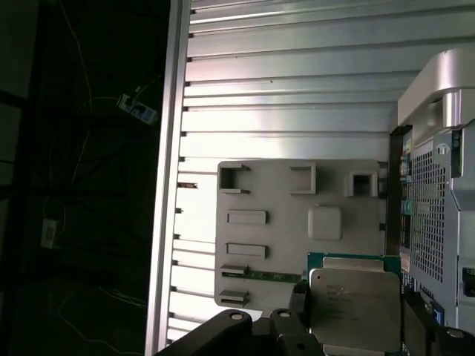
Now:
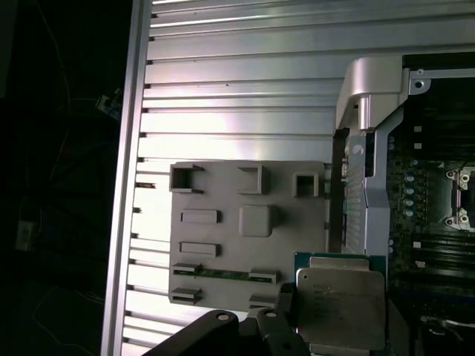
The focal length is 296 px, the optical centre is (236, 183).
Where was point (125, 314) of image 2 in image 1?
[168, 316]
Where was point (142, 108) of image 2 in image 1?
[183, 107]
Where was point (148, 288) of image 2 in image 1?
[190, 289]
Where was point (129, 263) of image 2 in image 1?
[172, 264]
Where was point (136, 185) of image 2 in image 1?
[178, 185]
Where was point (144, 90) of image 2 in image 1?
[184, 88]
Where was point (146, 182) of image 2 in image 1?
[188, 181]
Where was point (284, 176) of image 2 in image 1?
[336, 176]
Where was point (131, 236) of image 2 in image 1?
[174, 237]
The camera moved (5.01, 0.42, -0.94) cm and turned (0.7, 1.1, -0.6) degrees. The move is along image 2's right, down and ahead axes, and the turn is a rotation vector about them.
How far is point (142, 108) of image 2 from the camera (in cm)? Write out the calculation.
Same point in image 1: (183, 107)
Lens distortion: small
Corrected for the turn = (183, 107) rotated by (-0.7, -1.1, 0.6) degrees = (178, 110)
Shift in x = 178 − 142 = 36 px
Pixels from centre = 178 − 236 = -58 px
Depth = (focal length × move right − pixels from centre × move ahead) ÷ shift = (296 × 5.01 − (-58) × (-0.94)) ÷ 36 = (1482.96 − 54.52) ÷ 36 = 1428.44 ÷ 36 = 39.7 cm
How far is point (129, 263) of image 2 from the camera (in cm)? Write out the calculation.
Same point in image 1: (172, 264)
Lens distortion: small
Corrected for the turn = (172, 264) rotated by (-0.7, -1.1, 0.6) degrees = (165, 268)
Shift in x = 165 − 129 = 36 px
Pixels from centre = 165 − 236 = -71 px
Depth = (focal length × move right − pixels from centre × move ahead) ÷ shift = (296 × 5.01 − (-71) × (-0.94)) ÷ 36 = (1482.96 − 66.74) ÷ 36 = 1416.22 ÷ 36 = 39.3 cm
